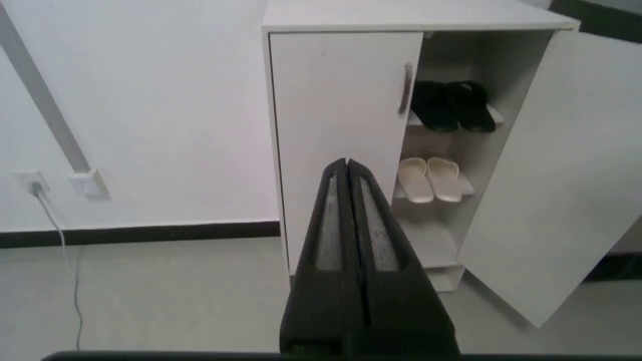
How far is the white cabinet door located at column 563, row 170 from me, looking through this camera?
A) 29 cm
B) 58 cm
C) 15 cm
B
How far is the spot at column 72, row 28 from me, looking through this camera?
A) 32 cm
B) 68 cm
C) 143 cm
B
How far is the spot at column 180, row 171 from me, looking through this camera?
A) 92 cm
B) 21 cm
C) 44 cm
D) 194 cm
A
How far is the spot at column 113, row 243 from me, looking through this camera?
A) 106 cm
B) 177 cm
A
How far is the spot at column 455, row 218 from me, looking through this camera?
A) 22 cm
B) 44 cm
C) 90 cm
C
